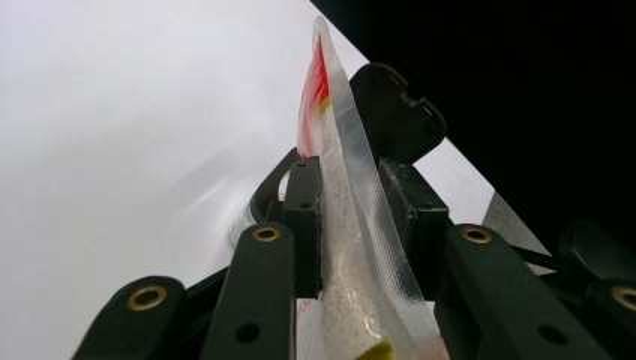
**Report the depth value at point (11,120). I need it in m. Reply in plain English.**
It's 0.237 metres away.

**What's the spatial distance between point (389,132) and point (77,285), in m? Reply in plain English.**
Looks like 0.232 metres.

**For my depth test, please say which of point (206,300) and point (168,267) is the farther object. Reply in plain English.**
Point (168,267).

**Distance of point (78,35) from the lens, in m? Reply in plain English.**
The camera is 0.288 metres from point (78,35).

